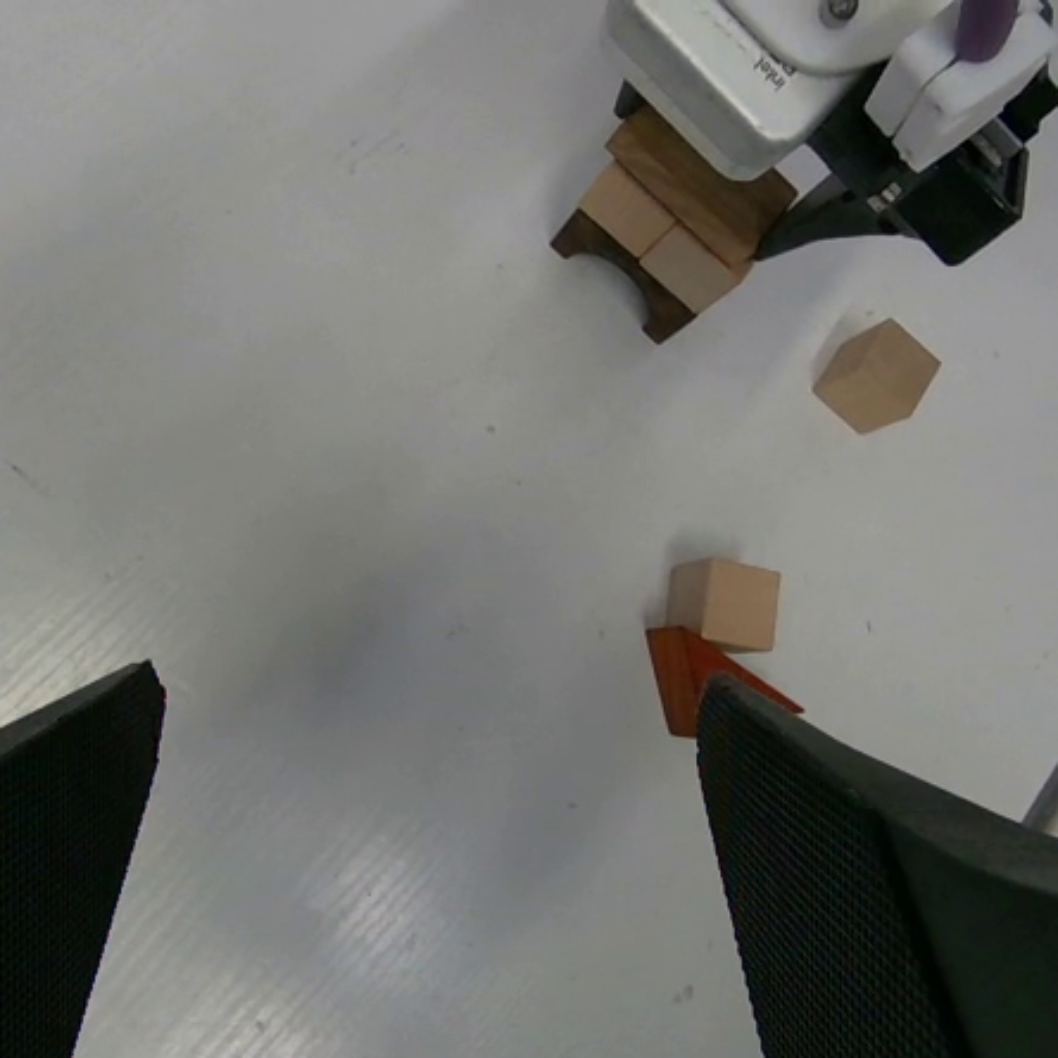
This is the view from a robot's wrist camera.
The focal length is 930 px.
width check, the tan cube at <726, 600> vs 20 millimetres: is it wider
True or false? -> True
Let me know the depth of the tan cube at <726, 600>. Use millimetres. Use a full sentence. -> The tan cube at <726, 600> lies at roughly 335 millimetres from the camera.
Measure the tan block at <614, 203> to the tan cube at <726, 600>, straight line. Use millimetres. Reply in plain English. -> Straight-line distance, the tan block at <614, 203> to the tan cube at <726, 600>: 145 millimetres.
